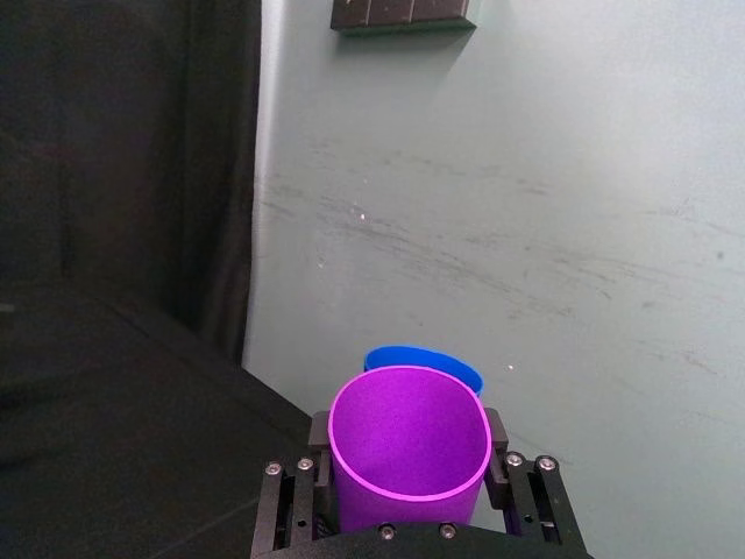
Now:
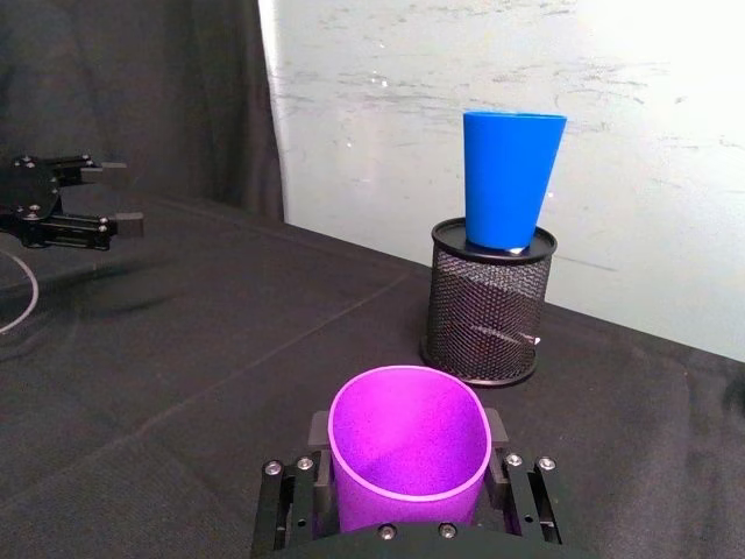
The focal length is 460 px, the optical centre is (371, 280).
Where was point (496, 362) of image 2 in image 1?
out of view
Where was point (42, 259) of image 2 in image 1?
out of view
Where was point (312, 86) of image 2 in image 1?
[295, 202]
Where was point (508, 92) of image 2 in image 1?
[478, 254]
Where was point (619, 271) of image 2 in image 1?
[574, 468]
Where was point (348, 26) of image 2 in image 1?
[337, 155]
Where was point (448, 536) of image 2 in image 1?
on the gripper
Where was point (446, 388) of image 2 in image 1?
moved
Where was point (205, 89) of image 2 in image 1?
[185, 188]
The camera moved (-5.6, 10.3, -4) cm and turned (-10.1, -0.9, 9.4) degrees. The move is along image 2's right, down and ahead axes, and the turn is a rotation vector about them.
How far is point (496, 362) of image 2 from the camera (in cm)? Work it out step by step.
In image 1: out of view, so can't triangulate
Depth by eye: about 31.7 cm
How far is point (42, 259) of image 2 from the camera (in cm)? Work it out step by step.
In image 1: out of view, so can't triangulate
Depth by eye: about 51.9 cm
